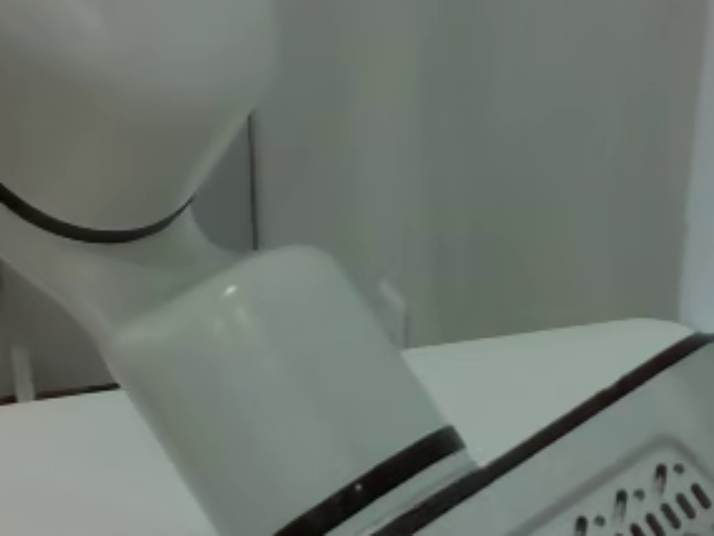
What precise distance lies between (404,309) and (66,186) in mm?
1339

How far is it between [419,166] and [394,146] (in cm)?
6.8

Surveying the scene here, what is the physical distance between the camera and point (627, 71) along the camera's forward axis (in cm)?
119.0

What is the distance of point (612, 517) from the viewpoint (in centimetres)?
28.2

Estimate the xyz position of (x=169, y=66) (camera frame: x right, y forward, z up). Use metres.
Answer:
(-0.038, 0.312, 0.041)

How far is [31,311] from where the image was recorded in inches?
79.66

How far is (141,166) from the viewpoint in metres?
0.32

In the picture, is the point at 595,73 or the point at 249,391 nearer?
the point at 249,391

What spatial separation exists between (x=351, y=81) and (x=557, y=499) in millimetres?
1476

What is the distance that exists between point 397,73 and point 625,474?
1.35 metres

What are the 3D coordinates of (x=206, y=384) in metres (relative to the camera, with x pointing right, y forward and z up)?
(-0.032, 0.320, -0.025)

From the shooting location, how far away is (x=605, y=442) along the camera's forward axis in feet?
0.93

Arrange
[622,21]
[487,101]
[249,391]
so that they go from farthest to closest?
[487,101]
[622,21]
[249,391]

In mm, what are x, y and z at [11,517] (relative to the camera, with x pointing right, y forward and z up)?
(-146, 647, -106)

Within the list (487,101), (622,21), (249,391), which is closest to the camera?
(249,391)

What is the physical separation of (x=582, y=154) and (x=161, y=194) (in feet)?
3.17

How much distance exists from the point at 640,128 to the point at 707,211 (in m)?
0.37

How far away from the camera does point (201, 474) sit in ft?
1.06

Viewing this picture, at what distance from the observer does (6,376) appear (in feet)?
6.74

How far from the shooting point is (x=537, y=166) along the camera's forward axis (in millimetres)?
1343

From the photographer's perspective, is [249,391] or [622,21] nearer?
[249,391]

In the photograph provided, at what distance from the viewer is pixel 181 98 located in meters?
0.32
